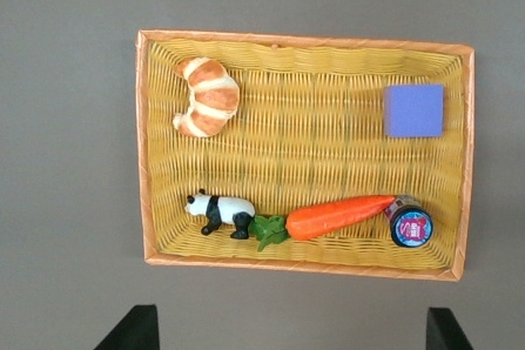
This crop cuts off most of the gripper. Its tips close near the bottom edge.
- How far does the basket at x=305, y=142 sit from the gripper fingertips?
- 44.4 cm
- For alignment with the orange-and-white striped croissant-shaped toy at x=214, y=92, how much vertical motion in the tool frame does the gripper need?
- 11.2 cm up
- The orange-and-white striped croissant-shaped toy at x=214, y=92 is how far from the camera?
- 54.5 cm
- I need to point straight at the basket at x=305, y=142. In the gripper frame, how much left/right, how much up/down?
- 1.0 cm left / 5.0 cm up
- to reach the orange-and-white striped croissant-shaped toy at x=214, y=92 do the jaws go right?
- no
